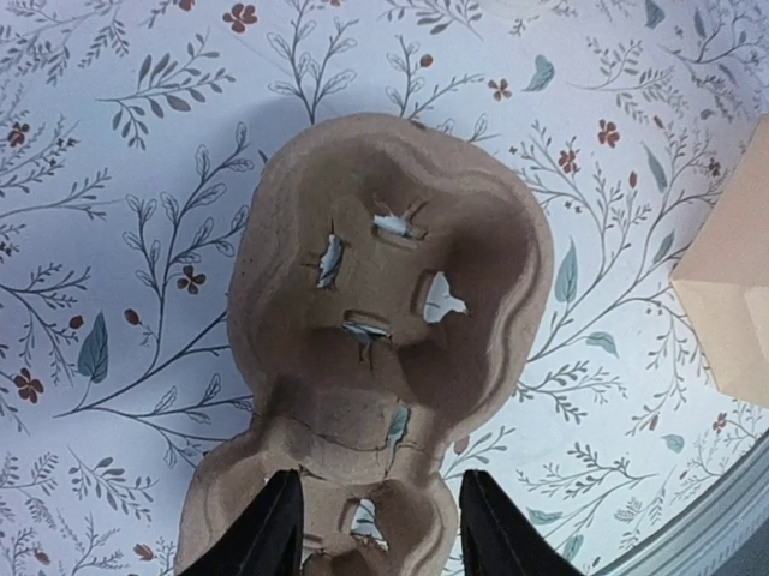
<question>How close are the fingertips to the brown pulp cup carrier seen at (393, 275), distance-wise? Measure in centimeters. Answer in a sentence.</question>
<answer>The brown pulp cup carrier seen at (393, 275) is located 9.6 centimeters from the end effector's fingertips.</answer>
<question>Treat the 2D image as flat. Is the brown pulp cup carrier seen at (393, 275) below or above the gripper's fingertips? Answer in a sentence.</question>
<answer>In the 2D image, the brown pulp cup carrier seen at (393, 275) is above the gripper's fingertips.</answer>
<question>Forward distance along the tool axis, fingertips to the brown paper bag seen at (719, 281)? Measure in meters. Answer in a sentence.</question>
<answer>Along the gripper's pointing direction, the brown paper bag seen at (719, 281) lies ahead of the fingertips by 0.087 meters.</answer>
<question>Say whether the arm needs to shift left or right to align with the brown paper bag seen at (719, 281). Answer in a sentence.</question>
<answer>For alignment with the brown paper bag seen at (719, 281), the direction of travel is right.</answer>
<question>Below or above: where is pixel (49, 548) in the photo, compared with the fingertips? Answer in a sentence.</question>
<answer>In the photo, pixel (49, 548) is below the fingertips.</answer>
